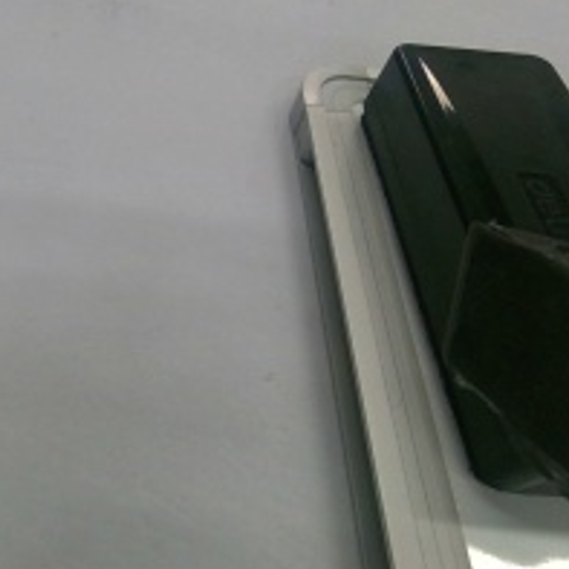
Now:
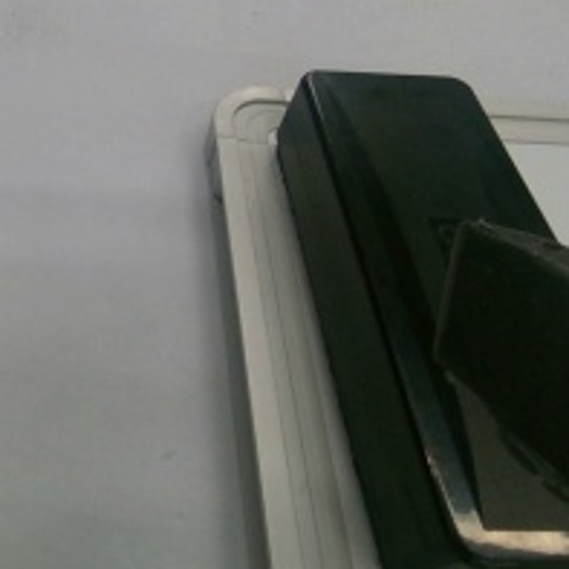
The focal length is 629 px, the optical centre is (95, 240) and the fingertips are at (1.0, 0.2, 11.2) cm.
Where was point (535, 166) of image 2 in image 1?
out of view
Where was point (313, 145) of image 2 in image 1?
[406, 108]
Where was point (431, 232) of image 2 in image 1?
[521, 185]
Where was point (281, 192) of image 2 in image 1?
[367, 155]
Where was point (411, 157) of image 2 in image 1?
[500, 121]
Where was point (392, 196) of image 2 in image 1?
[483, 152]
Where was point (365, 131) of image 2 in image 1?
[455, 97]
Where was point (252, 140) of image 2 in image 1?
[338, 110]
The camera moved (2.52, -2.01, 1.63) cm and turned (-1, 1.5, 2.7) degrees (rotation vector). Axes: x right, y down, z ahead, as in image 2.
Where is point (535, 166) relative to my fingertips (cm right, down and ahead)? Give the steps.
In image 1: out of view, so can't triangulate
Estimated depth ≈ 19.8 cm
Right of the camera ≈ 14.0 cm
Down from the camera ≈ -2.4 cm
From the fingertips = (right, down, depth) − fingertips = (14.0, -2.4, 19.8) − (1.0, 0.2, 11.2) = (13.0, -2.6, 8.6) cm
Would the fingertips close on that exact spot? no
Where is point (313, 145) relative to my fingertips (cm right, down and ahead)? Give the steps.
In image 1: (406, 108)
Lens distortion: small
Corrected for the turn = (406, 108) rotated by (1, -1.5, -2.7) degrees = (380, 84)
Shift in x = 380 − 313 = 67 px
Pixels from centre = 380 − 95 = 285 px
Depth = (focal length × move right − pixels from centre × move ahead) / shift = (629 × 2.52 − 285 × 1.63) / 67 = (1585.08 − 464.55) / 67 = 1120.53 / 67 = 16.7 cm
Right of the camera = (x − centre x) × depth / focal length = (313 − 95) × 16.7 / 629 = 5.8 cm
Down from the camera = (y − centre y) × depth / focal length = (145 − 240) × 16.7 / 629 = -2.5 cm
From the fingertips = (right, down, depth) − fingertips = (5.8, -2.5, 16.7) − (1.0, 0.2, 11.2) = (4.8, -2.7, 5.5) cm
Would the fingertips close on that exact spot? no
